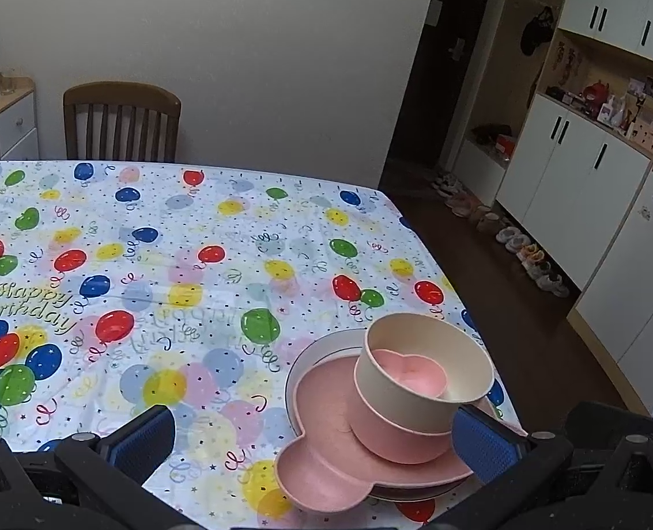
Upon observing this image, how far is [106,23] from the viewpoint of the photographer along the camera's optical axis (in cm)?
107.5

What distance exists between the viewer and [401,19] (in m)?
1.26

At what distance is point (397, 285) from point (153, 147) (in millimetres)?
1005

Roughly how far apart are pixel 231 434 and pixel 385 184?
2625 mm

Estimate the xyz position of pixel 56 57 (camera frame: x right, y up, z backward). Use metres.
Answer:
(-0.864, 0.703, -1.086)

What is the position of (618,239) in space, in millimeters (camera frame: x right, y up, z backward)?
(1396, 155, -1722)

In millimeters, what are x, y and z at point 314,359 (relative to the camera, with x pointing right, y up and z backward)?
(-11, -93, -416)

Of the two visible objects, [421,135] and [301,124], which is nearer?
[301,124]

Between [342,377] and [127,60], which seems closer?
[342,377]

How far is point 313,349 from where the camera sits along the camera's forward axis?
41.7 cm

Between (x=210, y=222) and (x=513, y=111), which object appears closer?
(x=210, y=222)

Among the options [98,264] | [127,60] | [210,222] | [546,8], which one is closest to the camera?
[98,264]

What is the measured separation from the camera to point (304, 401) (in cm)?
35.6

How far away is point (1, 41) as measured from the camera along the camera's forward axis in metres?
0.98

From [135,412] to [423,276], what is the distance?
445mm

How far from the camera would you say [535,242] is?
94.66 inches

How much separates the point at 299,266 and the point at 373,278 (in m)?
0.10

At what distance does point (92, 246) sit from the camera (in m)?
0.53

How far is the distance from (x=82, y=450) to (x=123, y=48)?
4.655 ft

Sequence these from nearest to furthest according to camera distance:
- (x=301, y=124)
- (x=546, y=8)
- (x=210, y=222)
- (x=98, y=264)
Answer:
(x=98, y=264) → (x=210, y=222) → (x=301, y=124) → (x=546, y=8)

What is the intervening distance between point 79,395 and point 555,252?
2364mm

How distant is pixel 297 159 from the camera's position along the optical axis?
58.97 inches

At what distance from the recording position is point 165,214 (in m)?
0.63
